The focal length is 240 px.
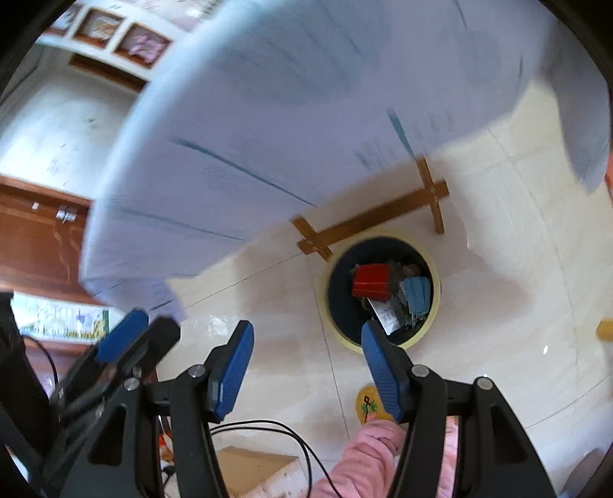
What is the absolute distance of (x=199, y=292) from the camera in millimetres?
1153

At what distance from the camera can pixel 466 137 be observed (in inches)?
5.34

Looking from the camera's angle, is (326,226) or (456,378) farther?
(326,226)

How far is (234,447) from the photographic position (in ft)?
2.829

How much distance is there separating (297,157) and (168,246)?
0.526ft

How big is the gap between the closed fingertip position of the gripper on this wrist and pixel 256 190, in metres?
0.105

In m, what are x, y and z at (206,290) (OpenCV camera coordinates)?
(-0.516, 0.134, 1.116)

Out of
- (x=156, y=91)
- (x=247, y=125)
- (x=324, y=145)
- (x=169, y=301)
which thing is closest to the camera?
(x=156, y=91)

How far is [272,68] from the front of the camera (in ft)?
0.257

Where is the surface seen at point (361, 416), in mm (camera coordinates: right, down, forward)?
(157, 443, 567)

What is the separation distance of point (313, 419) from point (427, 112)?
866mm

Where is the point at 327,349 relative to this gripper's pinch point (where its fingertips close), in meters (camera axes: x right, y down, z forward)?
(0.064, 0.237, 0.585)

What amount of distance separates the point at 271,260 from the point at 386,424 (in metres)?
0.695

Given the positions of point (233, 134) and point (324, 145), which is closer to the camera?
point (233, 134)

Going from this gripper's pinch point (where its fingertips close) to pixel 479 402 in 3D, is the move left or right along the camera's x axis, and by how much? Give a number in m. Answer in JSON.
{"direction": "right", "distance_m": 0.055}

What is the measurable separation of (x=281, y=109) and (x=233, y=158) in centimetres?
4.4

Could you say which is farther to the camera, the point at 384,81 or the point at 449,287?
the point at 449,287

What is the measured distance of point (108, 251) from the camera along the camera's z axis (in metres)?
0.184

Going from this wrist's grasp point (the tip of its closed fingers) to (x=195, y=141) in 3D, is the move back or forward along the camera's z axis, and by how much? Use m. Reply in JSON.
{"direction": "back", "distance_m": 0.020}

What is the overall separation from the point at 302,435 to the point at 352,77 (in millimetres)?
952

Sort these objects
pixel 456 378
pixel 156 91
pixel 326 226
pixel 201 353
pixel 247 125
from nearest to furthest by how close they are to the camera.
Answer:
pixel 156 91 → pixel 247 125 → pixel 456 378 → pixel 326 226 → pixel 201 353

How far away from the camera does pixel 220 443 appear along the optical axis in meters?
0.934

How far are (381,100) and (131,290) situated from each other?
1.480ft

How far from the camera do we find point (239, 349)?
0.311ft

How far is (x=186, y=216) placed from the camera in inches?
6.74

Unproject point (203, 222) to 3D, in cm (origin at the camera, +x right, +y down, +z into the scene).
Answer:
(-9.0, -3.6, 18.6)

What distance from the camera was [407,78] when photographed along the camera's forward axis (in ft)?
0.287
